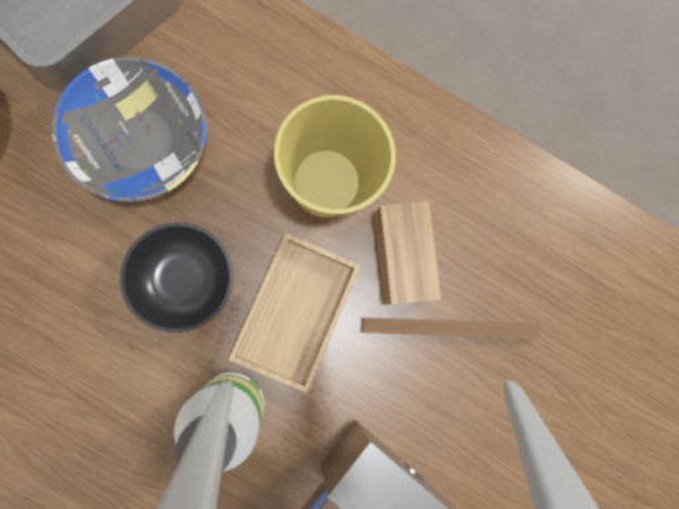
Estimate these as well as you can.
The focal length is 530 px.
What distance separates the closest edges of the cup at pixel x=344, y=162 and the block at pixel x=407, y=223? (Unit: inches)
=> 0.5 in.
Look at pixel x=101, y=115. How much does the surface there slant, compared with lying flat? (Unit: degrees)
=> 37 degrees.
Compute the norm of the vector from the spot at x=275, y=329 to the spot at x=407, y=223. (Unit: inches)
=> 5.3 in.
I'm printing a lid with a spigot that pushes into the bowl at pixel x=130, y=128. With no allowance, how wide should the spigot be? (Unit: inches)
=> 4.2 in.
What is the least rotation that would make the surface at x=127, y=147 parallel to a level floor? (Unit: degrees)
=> 0 degrees.
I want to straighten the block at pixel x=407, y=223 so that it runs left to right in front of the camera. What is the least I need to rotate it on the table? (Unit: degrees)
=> 84 degrees.
